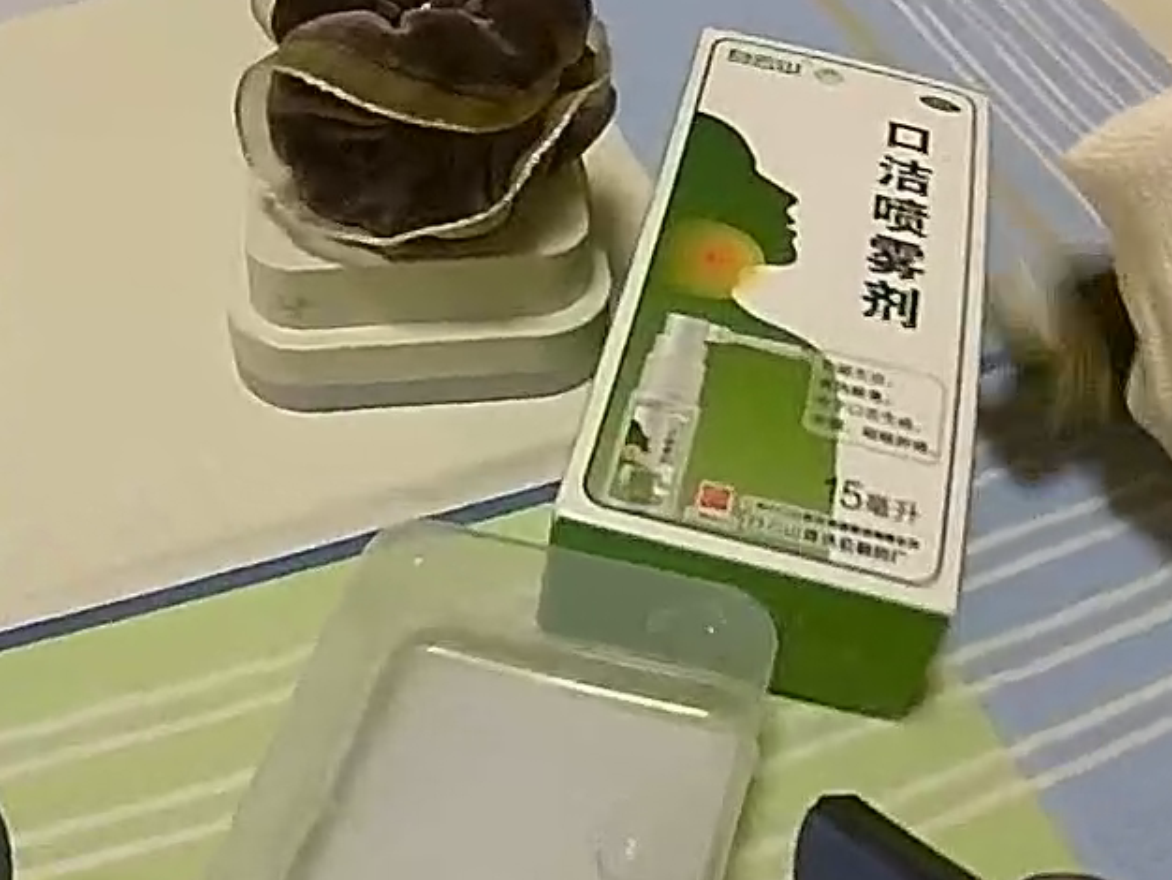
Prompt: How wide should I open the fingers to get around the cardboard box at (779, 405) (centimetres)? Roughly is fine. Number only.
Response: 5

